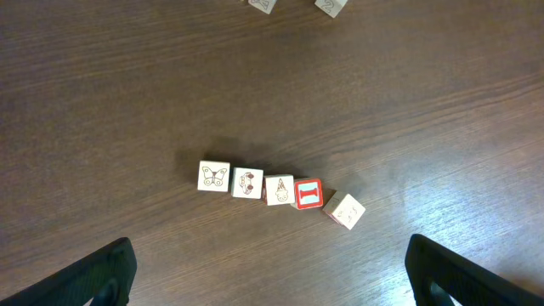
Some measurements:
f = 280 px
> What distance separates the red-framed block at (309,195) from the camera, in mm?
It's roughly 300 mm from the lens.
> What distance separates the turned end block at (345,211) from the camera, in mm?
It's roughly 308 mm from the lens.
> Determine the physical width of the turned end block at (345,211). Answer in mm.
39 mm, roughly.
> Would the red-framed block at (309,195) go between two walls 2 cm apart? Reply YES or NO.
NO
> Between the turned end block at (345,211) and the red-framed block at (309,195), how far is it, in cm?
Looks like 4.6 cm.
